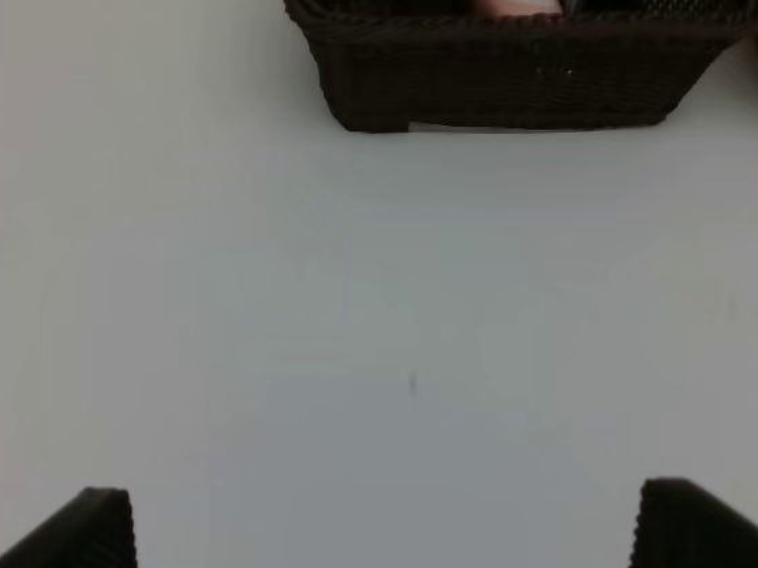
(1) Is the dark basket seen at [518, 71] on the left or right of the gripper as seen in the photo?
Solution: Right, I think.
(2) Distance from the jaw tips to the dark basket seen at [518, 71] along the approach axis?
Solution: Something like 0.438 m.
